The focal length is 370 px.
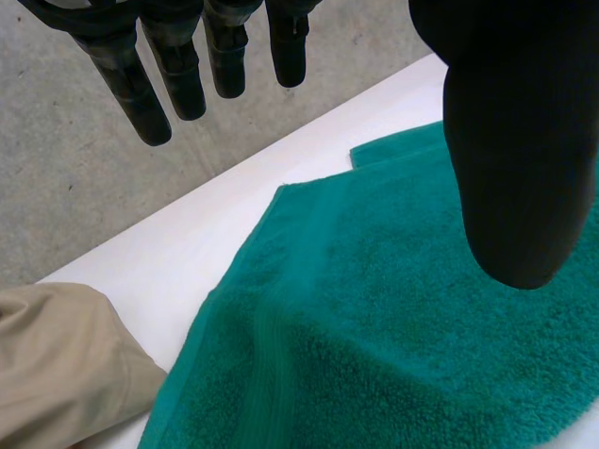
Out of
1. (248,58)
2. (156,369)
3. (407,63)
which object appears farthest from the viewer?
(407,63)

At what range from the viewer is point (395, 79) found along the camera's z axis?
808mm

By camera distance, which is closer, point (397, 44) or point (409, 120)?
point (409, 120)

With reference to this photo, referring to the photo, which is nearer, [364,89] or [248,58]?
[248,58]

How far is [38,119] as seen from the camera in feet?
1.693

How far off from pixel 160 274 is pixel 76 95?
30.9 cm

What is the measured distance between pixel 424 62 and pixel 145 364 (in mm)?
845

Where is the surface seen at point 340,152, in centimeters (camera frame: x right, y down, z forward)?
(6.2, -11.0, 56.4)

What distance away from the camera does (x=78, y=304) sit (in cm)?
32.1

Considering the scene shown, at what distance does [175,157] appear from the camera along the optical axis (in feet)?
2.095

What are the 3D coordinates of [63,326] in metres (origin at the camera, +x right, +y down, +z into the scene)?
(-0.191, 0.083, 0.297)

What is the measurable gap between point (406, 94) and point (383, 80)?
18.6cm

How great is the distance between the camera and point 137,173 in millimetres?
609

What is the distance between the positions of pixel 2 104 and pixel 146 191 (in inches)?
8.60

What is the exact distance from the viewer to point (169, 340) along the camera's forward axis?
1.047 feet

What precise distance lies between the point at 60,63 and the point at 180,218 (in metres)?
0.268

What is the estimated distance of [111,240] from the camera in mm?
598

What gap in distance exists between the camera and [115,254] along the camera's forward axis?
54.1 cm

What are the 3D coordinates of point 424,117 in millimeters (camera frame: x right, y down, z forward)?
(186, -159, 547)

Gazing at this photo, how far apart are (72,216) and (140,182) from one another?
113 mm

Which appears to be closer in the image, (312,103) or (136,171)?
(136,171)

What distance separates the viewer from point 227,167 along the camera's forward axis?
2.281ft

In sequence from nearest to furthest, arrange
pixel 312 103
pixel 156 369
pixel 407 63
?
pixel 156 369
pixel 312 103
pixel 407 63
